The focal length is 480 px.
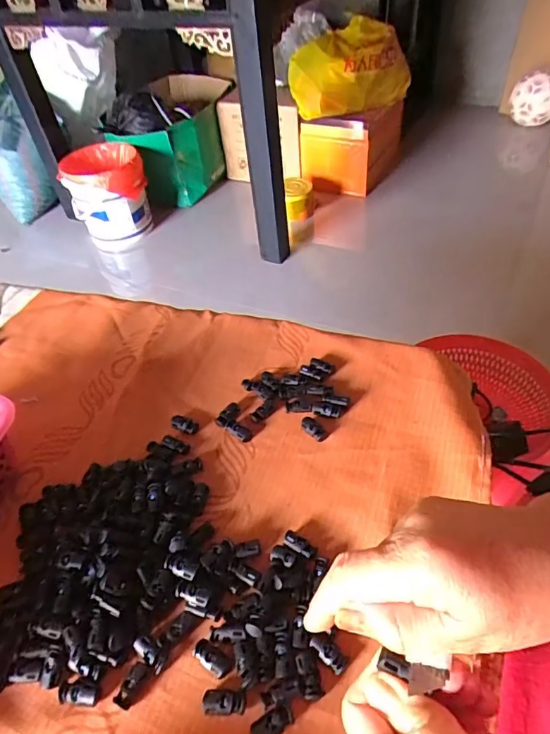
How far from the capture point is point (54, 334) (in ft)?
1.965

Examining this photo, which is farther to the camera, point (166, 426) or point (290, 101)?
point (290, 101)

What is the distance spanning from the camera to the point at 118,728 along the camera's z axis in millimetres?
310

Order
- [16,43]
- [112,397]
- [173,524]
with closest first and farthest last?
[173,524]
[112,397]
[16,43]

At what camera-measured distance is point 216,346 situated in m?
0.562

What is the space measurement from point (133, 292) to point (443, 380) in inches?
62.96

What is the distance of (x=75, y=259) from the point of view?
190.6 centimetres

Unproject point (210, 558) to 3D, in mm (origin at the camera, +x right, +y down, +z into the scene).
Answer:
(-49, 146, 366)

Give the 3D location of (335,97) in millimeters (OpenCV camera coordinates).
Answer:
(198, -877, 1560)

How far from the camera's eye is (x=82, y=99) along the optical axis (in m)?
1.731

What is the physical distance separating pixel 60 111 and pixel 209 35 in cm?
100.8

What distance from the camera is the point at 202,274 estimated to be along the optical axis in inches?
62.45

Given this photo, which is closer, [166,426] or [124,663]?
[124,663]

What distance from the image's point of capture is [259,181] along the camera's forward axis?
1339mm

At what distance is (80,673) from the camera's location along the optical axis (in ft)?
1.075

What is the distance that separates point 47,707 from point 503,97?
285.1cm

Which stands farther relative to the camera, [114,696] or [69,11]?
[69,11]

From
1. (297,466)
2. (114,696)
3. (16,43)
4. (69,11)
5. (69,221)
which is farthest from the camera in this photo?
(69,221)

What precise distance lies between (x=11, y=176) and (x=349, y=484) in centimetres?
183.6

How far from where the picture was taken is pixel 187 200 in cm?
183.2

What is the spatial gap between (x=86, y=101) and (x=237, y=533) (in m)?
1.819

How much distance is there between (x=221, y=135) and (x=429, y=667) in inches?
69.58

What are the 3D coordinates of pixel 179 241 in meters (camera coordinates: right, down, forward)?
(-0.326, -0.427, 1.638)
